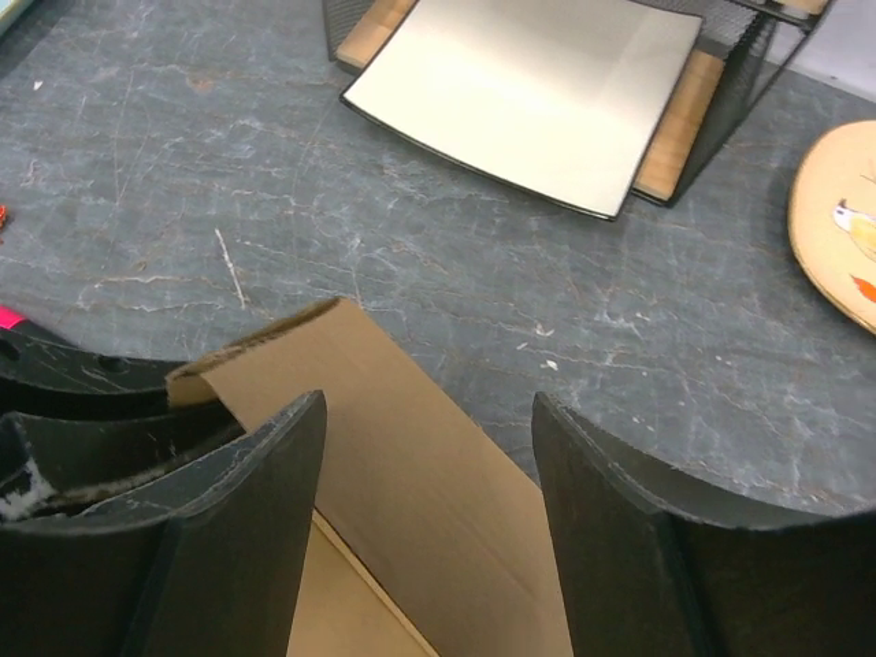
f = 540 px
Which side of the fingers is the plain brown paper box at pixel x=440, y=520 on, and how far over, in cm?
0.3 cm to the right
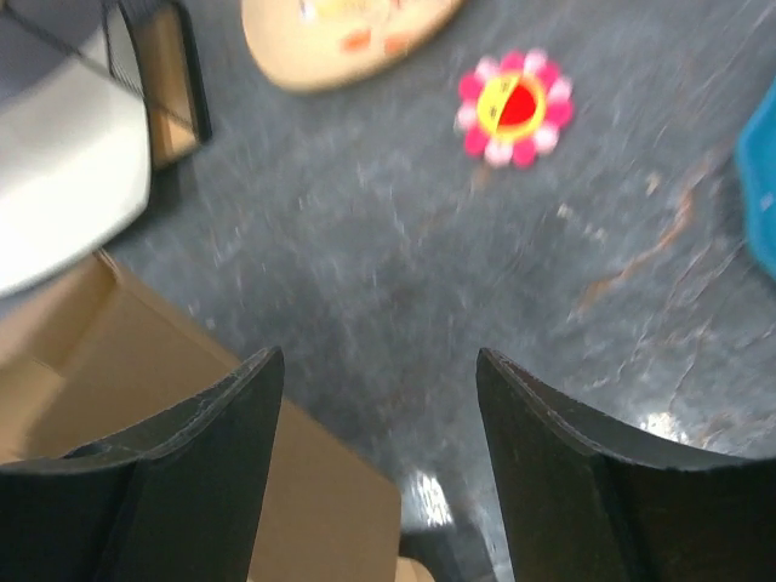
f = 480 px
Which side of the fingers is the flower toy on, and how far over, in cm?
7.9 cm to the right
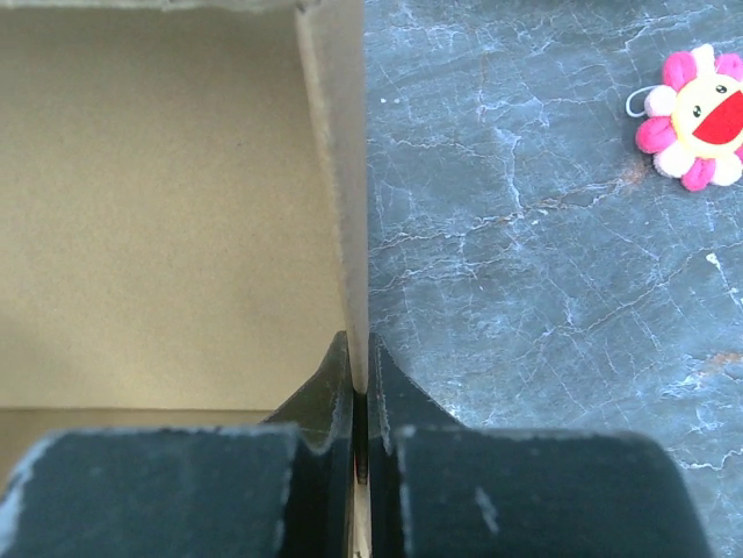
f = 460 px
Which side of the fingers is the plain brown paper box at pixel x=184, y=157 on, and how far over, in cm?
5.4 cm to the left
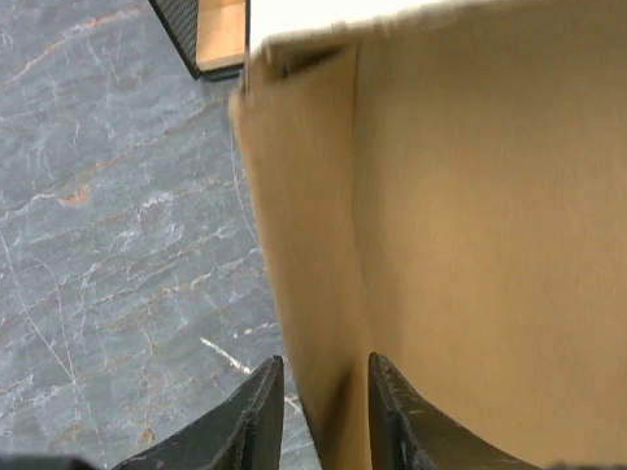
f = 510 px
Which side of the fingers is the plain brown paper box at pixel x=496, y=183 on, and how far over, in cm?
6.2 cm to the right
